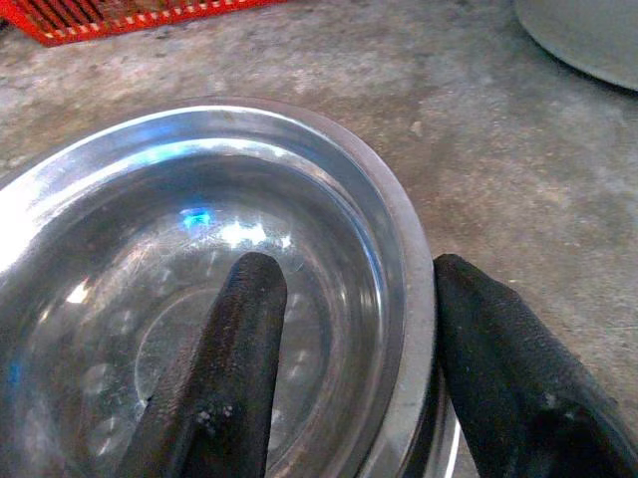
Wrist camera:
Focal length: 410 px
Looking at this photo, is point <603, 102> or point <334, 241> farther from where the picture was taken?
Point <603, 102>
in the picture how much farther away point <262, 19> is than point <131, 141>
About 0.124 m
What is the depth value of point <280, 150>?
About 0.144 m
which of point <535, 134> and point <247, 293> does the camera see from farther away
Point <535, 134>
